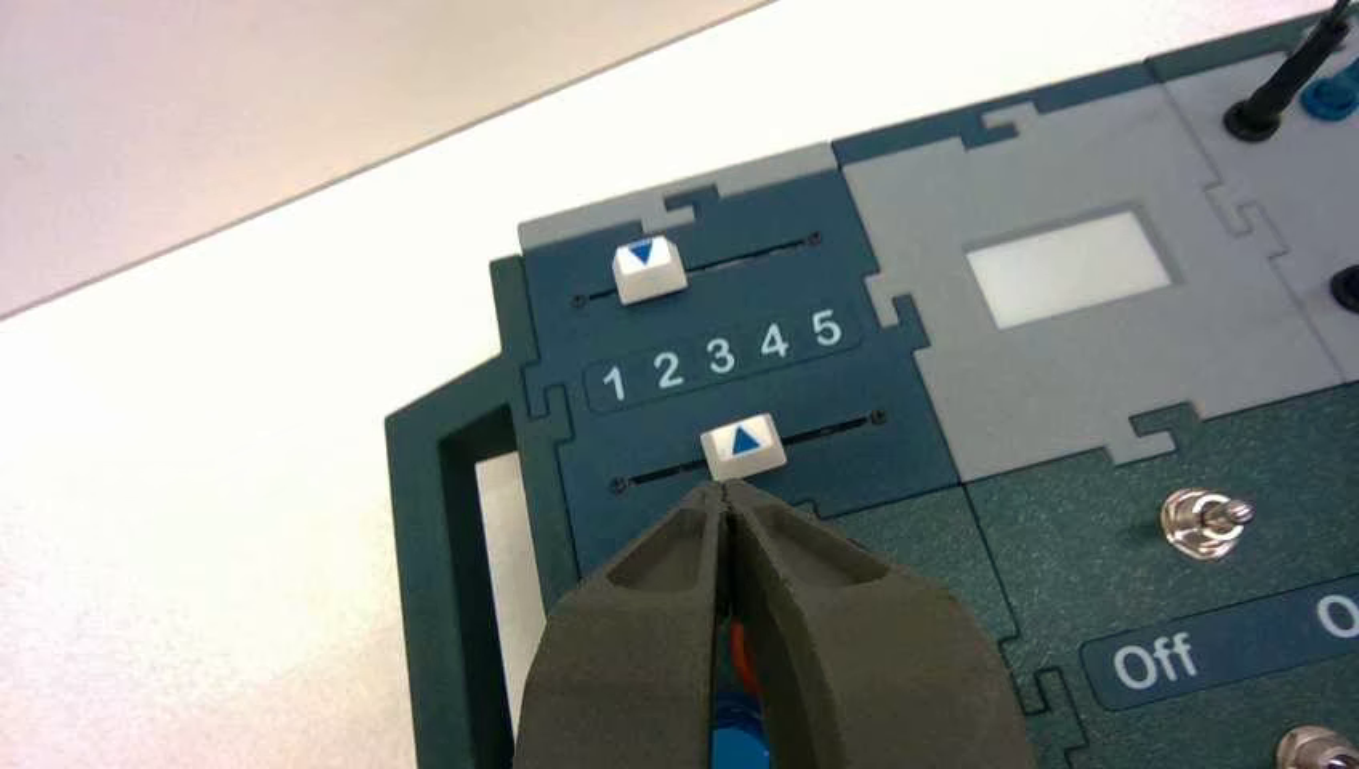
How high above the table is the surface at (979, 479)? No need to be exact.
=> 8 cm
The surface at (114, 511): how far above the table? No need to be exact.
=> 0 cm
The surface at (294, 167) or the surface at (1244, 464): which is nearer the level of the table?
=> the surface at (294, 167)
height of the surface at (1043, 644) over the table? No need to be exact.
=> 9 cm
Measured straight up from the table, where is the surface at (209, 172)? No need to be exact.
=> 3 cm
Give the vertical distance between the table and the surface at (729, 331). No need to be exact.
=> 9 cm
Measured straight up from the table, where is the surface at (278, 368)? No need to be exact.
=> 0 cm
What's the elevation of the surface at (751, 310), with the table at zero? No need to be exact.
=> 9 cm
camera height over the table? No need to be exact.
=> 26 cm
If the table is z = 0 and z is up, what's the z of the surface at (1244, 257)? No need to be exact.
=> 9 cm
